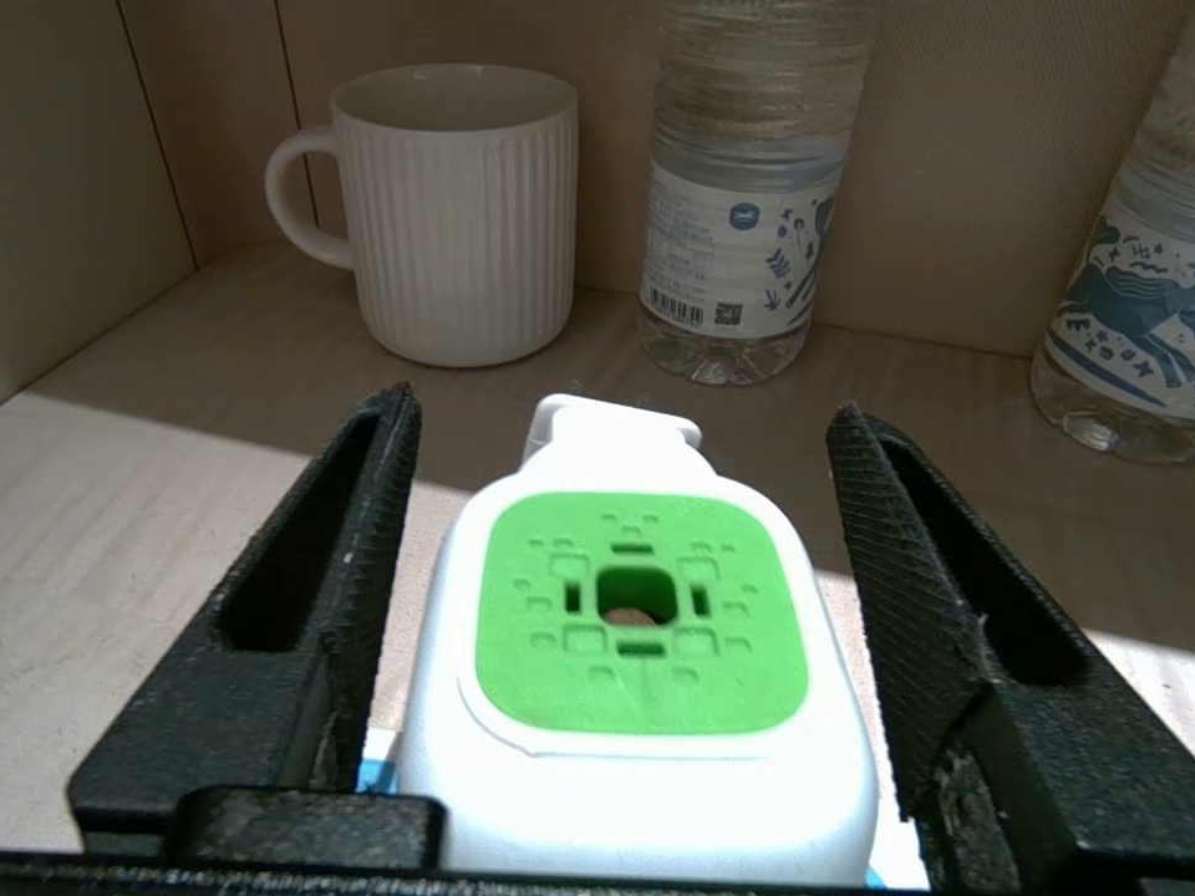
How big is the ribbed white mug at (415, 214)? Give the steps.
Actual span ≈ 12.6 cm
Opposite edges: (272, 211), (576, 218)
Span in the image = √((576 − 272)² + (218 − 211)²) = 304 px
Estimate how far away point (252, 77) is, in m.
0.36
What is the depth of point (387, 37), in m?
0.34
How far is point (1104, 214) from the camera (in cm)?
26.7
